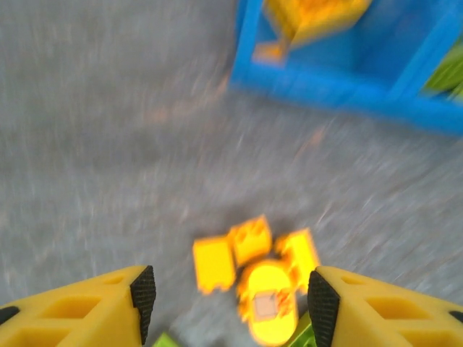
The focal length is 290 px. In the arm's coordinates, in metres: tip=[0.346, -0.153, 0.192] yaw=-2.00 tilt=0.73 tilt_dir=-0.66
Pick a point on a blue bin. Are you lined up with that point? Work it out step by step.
Blue bin: pixel (372, 68)
Spot straight below the gripper: (198, 261)
Gap right in the image ≈ 0.170 m
Gap up in the image ≈ 0.186 m
Image right, in the arm's axes = (cos(yaw), sin(yaw)) = (cos(-2.00), sin(-2.00)) = (-0.416, -0.909)
Image up, in the arm's axes = (-sin(yaw), cos(yaw)) = (0.909, -0.416)
Move = gap right * image right + gap up * image up = 0.170 * (-0.416, -0.909) + 0.186 * (0.909, -0.416) = (0.098, -0.232) m
Target = tip + move = (0.346, -0.153) + (0.098, -0.232) = (0.444, -0.385) m
Length of the move = sqrt(0.098^2 + (-0.232)^2) = 0.252 m
Lined up (within 0.02 m)? 0.252 >= 0.02, so no
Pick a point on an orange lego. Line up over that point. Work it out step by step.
Orange lego: pixel (214, 267)
Spot straight below the gripper: (198, 261)
Gap right in the image ≈ 0.014 m
Gap up in the image ≈ -0.005 m
Image right, in the arm's axes = (cos(yaw), sin(yaw)) = (cos(-2.00), sin(-2.00)) = (-0.416, -0.909)
Image up, in the arm's axes = (-sin(yaw), cos(yaw)) = (0.909, -0.416)
Move = gap right * image right + gap up * image up = 0.014 * (-0.416, -0.909) + (-0.005) * (0.909, -0.416) = (-0.010, -0.011) m
Target = tip + move = (0.346, -0.153) + (-0.010, -0.011) = (0.336, -0.164) m
Length of the move = sqrt((-0.010)^2 + (-0.011)^2) = 0.015 m
Lined up before the move (within 0.02 m)? 0.015 < 0.02, so yes
